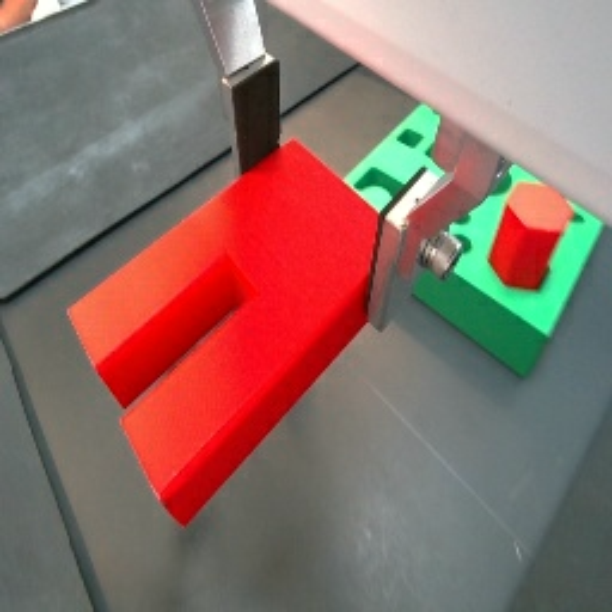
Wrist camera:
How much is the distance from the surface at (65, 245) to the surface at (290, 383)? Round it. 0.44 m
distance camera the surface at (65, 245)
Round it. 0.45 m
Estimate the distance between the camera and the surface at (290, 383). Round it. 0.13 m
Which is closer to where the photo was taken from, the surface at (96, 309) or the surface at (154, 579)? The surface at (96, 309)
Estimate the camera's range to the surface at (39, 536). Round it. 0.28 m
